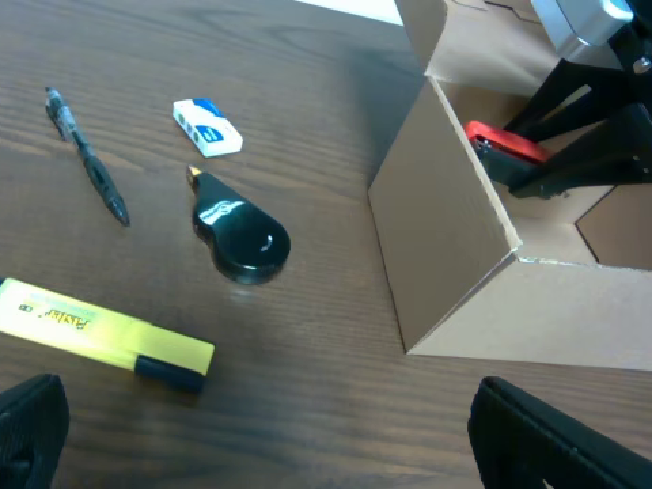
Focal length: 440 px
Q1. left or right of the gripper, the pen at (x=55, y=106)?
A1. left

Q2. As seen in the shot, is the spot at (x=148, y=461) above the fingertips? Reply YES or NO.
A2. NO.

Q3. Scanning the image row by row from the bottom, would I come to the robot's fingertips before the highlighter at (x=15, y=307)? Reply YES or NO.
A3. YES.

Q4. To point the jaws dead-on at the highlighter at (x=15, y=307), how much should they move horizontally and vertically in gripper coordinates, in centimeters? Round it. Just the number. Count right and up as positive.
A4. [-12, -5]

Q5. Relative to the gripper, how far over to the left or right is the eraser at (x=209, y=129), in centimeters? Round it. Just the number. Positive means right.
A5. -4

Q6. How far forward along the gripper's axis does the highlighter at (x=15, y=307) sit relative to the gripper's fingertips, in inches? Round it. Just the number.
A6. 4

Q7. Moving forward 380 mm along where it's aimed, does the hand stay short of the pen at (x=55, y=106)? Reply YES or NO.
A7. NO.

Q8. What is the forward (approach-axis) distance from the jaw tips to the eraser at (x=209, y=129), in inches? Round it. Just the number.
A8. 10

